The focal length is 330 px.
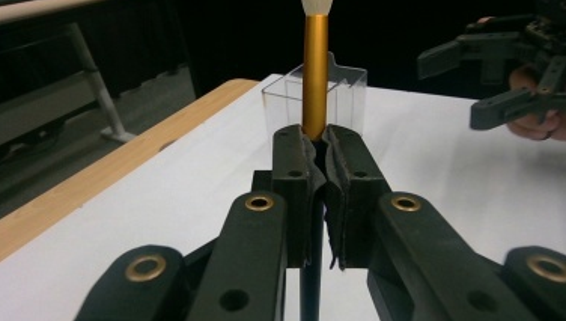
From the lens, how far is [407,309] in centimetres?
7.3

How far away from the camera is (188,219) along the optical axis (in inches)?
12.94

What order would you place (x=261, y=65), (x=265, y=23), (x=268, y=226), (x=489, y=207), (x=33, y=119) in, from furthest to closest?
(x=33, y=119)
(x=261, y=65)
(x=265, y=23)
(x=489, y=207)
(x=268, y=226)

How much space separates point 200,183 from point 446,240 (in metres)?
0.338

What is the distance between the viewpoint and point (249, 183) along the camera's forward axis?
368 mm

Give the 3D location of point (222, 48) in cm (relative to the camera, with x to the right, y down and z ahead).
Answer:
(-24.3, -44.5, 132.2)

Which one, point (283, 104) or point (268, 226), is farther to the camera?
point (283, 104)

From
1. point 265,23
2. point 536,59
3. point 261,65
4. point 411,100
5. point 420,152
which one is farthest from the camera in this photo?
point 261,65

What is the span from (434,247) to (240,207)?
4.1cm

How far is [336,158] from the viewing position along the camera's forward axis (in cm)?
9.7

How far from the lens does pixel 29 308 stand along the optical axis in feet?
0.859

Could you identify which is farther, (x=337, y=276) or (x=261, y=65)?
(x=261, y=65)

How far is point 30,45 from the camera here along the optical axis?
4.901 ft

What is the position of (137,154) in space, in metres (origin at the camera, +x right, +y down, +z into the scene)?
(-0.209, -0.008, 0.475)

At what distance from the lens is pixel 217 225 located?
1.045 feet

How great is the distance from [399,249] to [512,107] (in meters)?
0.221

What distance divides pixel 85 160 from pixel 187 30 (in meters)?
0.881

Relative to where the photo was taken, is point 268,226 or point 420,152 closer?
point 268,226

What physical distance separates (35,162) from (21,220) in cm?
167.4

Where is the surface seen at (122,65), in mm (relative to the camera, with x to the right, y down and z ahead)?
(-1000, -592, 2074)

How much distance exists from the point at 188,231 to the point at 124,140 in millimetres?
1700

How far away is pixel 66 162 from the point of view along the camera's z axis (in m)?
1.707

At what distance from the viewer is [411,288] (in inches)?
2.36
